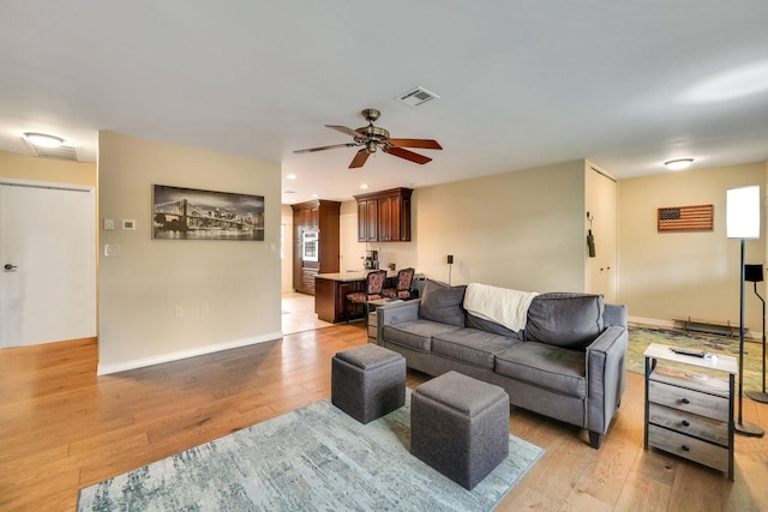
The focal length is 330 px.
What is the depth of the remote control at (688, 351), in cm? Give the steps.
Opposite edges: (670, 349), (706, 355)
True span parallel to the image plane ≈ 24.0 cm
Apparent span = √((706 - 670)² + (355 - 349)²) = 36 px
Depth = focal length · true span / apparent span = 330 · 24.0 / 36 = 220.0 cm
